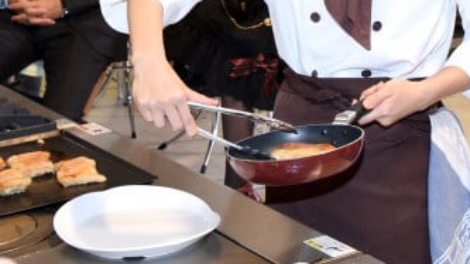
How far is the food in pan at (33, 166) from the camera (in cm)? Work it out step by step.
Edge pixels: (7, 164), (51, 156)
True size ≈ 7.0 cm
Size in the image = √((51 - 7)² + (164 - 156)²) = 45 px
Focal length ≈ 1180 px
Depth = focal length × true size / size in the image = 1180 × 7.0 / 45 = 183.6 cm
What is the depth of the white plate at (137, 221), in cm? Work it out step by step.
Edge pixels: (53, 225), (221, 219)
True size ≈ 23.2 cm
Size in the image = √((221 - 53)² + (225 - 219)²) = 168 px
Depth = focal length × true size / size in the image = 1180 × 23.2 / 168 = 163.0 cm
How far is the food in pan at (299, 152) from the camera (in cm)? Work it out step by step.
Edge pixels: (270, 154), (333, 146)
True size ≈ 9.3 cm
Size in the image = √((333 - 270)² + (154 - 146)²) = 64 px
Depth = focal length × true size / size in the image = 1180 × 9.3 / 64 = 171.5 cm
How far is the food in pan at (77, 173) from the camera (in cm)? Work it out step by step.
Edge pixels: (57, 181), (104, 175)
True size ≈ 7.3 cm
Size in the image = √((104 - 57)² + (181 - 175)²) = 47 px
Depth = focal length × true size / size in the image = 1180 × 7.3 / 47 = 183.3 cm
